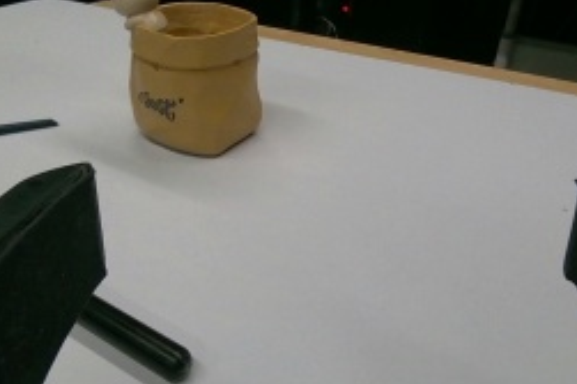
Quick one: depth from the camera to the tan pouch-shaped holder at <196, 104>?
28.9 centimetres
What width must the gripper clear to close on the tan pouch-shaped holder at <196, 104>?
7.5 centimetres
